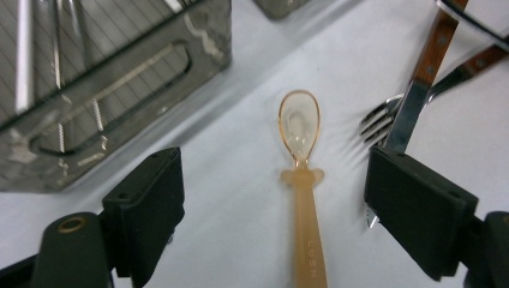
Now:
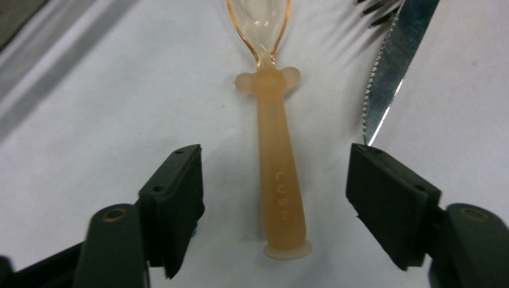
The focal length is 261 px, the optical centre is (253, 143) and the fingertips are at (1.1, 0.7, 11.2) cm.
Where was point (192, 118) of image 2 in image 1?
[247, 196]
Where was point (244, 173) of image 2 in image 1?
[280, 239]
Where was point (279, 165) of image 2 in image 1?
[310, 235]
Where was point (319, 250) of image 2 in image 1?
out of view
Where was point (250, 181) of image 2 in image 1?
[285, 246]
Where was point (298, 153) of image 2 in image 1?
[322, 227]
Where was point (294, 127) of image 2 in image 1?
[319, 209]
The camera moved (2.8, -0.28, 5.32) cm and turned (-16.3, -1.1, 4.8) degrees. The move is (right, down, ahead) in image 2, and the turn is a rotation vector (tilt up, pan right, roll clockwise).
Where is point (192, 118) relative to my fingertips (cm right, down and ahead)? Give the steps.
Match in image 1: (247, 196)
Lens distortion: small
Corrected for the turn = (247, 196) rotated by (16.3, 1.1, -4.8) degrees = (253, 121)
Disparity in x = 253 - 192 = 61 px
Pixels from centre = 253 - 253 = 0 px
Depth = (focal length × move right - pixels from centre × move ahead) / disparity = (261 × 2.8 - 0 × 5.32) / 61 = (730.8 - 0) / 61 = 730.8 / 61 = 12.0 cm
Right of the camera = (x - centre x) × depth / focal length = (192 - 253) × 12.0 / 261 = -2.8 cm
Down from the camera = (y - centre y) × depth / focal length = (118 - 143) × 12.0 / 261 = -1.1 cm
Offset = (right, down, depth) - fingertips = (-2.8, -1.1, 12.0) - (1.1, 0.7, 11.2) = (-3.9, -1.8, 0.8) cm
Would closing now pinch that exact spot? maybe
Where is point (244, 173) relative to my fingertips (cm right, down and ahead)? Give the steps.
Match in image 1: (280, 239)
Lens distortion: small
Corrected for the turn = (280, 239) rotated by (16.3, 1.1, -4.8) degrees = (288, 158)
Disparity in x = 288 - 244 = 44 px
Pixels from centre = 288 - 253 = 35 px
Depth = (focal length × move right - pixels from centre × move ahead) / disparity = (261 × 2.8 - 35 × 5.32) / 44 = (730.8 - 186.2) / 44 = 544.6 / 44 = 12.4 cm
Right of the camera = (x - centre x) × depth / focal length = (244 - 253) × 12.4 / 261 = -0.4 cm
Down from the camera = (y - centre y) × depth / focal length = (173 - 143) × 12.4 / 261 = 1.4 cm
Offset = (right, down, depth) - fingertips = (-0.4, 1.4, 12.4) - (1.1, 0.7, 11.2) = (-1.5, 0.7, 1.2) cm
Would closing now pinch that exact spot? maybe
